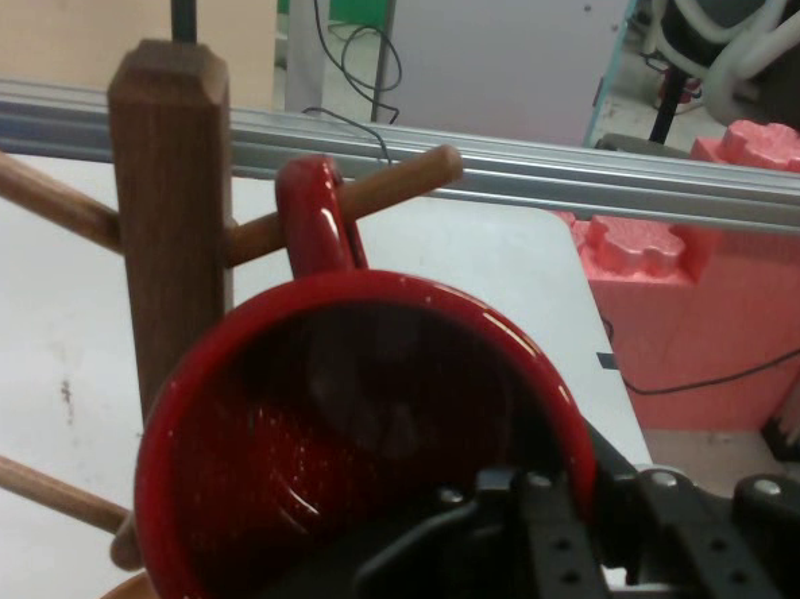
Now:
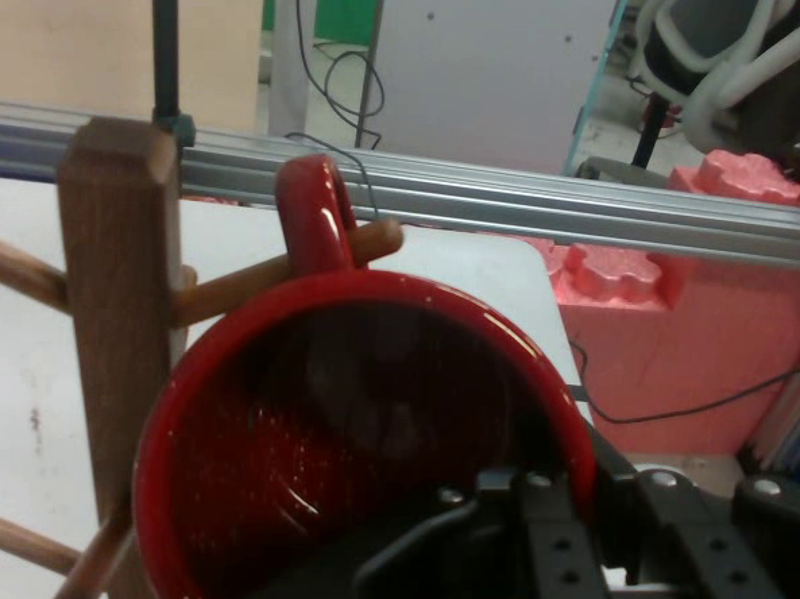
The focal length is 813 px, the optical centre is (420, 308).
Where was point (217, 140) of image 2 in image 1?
[235, 117]
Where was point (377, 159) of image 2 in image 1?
[396, 134]
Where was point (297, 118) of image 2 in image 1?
[314, 93]
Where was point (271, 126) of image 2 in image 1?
[288, 105]
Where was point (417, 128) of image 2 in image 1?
[435, 103]
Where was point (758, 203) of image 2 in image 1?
[783, 172]
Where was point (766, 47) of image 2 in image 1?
[789, 15]
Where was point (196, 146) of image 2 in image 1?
hidden
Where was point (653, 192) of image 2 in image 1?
[676, 162]
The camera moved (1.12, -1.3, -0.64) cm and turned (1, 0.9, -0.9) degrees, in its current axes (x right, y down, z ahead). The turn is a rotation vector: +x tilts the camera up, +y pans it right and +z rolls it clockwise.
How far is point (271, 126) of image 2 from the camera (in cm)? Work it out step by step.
Match in image 1: (288, 105)
Lens distortion: small
Without the rotation = (288, 105) rotated by (-1, -0.9, 0.9) degrees = (279, 117)
Shift in y = 117 − 126 = -9 px, too small to triangulate
Estimated depth ≈ 114.7 cm
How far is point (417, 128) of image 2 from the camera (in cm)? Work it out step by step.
Match in image 1: (435, 103)
Lens distortion: small
Without the rotation = (435, 103) rotated by (-1, -0.9, 0.9) degrees = (425, 118)
Shift in y = 118 − 128 = -10 px
Pixels from centre = 118 − 308 = -190 px
Depth = (focal length × move down − pixels from centre × move ahead) / shift = (813 × (-1.3) − (-190) × (-0.64)) / (-10) = (-1056.9 − 121.6) / (-10) = -1178.5 / (-10) = 117.8 cm
